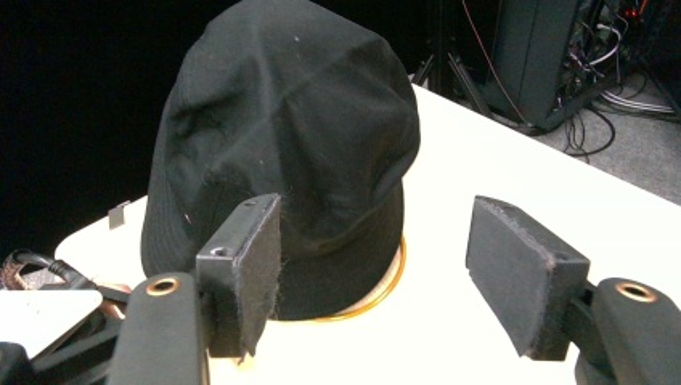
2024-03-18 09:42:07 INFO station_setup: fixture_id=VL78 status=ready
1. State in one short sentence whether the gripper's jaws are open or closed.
The gripper's jaws are open.
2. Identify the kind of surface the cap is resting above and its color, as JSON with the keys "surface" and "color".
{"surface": "table", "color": "white"}
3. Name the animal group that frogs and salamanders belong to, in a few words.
Amphibians
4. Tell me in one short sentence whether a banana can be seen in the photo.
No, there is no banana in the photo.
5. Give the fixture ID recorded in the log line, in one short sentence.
The fixture ID is VL78.
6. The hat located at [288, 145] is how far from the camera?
188 millimeters
